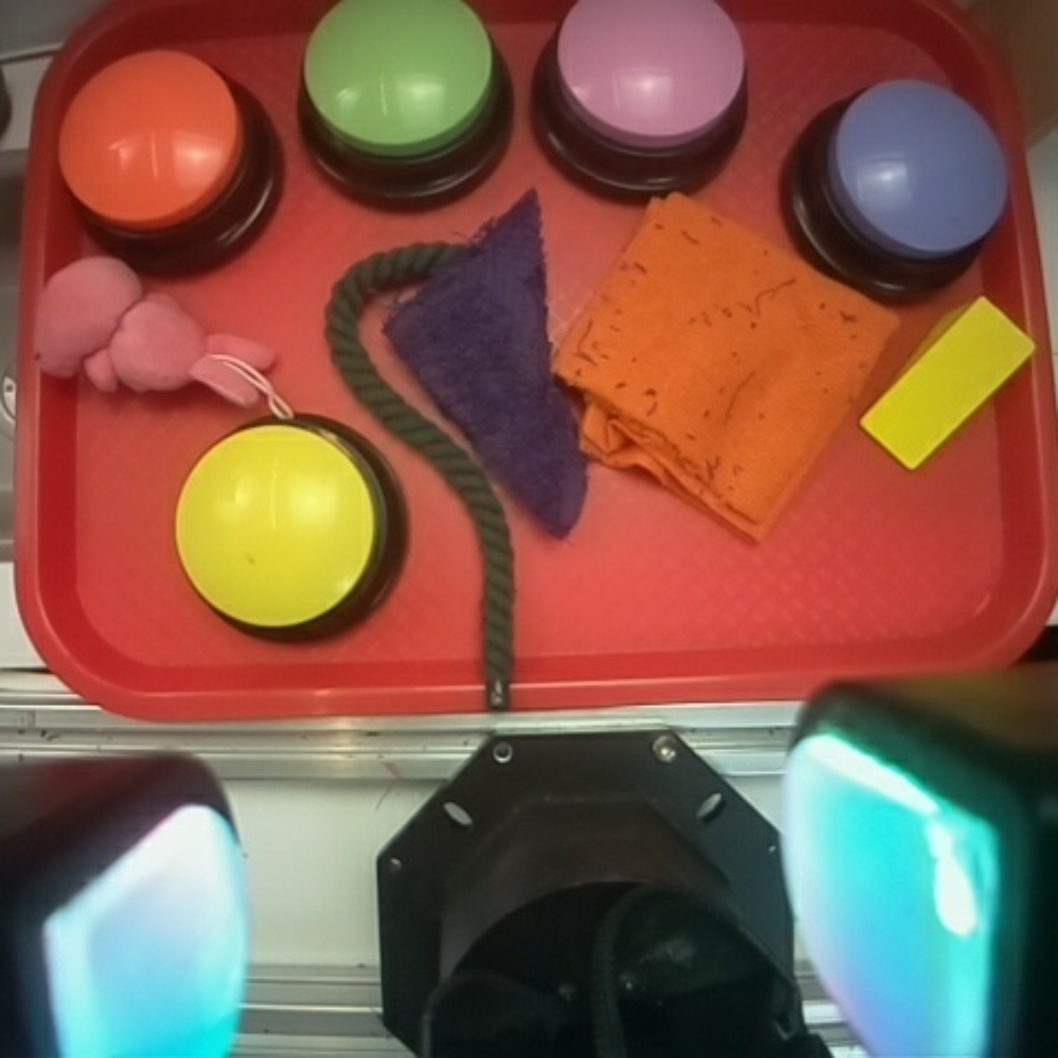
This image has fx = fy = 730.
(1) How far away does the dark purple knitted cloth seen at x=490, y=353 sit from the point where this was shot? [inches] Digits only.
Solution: 10.8
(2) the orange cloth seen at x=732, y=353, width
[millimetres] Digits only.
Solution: 105
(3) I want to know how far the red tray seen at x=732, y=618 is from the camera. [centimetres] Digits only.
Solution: 28.5
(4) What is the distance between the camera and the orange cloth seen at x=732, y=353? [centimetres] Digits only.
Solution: 27.1
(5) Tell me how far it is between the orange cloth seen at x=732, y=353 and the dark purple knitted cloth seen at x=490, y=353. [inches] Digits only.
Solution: 3.6
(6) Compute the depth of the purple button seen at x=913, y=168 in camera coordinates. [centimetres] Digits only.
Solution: 25.8
